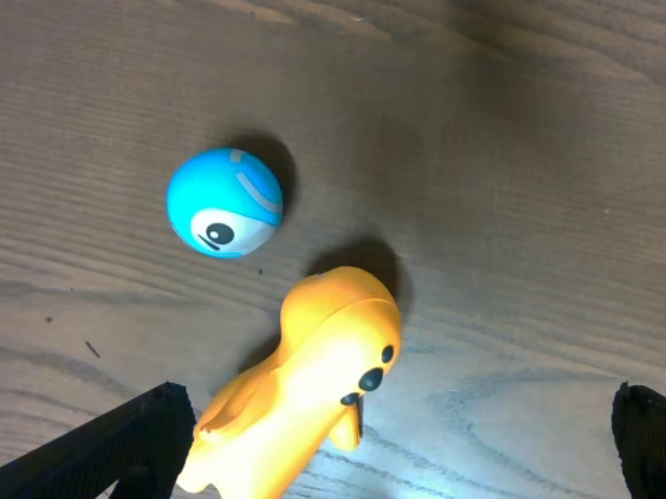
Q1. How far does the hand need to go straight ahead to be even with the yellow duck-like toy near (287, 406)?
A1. 8.6 centimeters

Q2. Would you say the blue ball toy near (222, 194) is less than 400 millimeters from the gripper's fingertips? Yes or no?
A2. Yes

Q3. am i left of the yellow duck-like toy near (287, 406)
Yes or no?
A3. No

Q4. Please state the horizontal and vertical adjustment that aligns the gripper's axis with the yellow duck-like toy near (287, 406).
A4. Left by 5.1 centimeters, then down by 8.6 centimeters

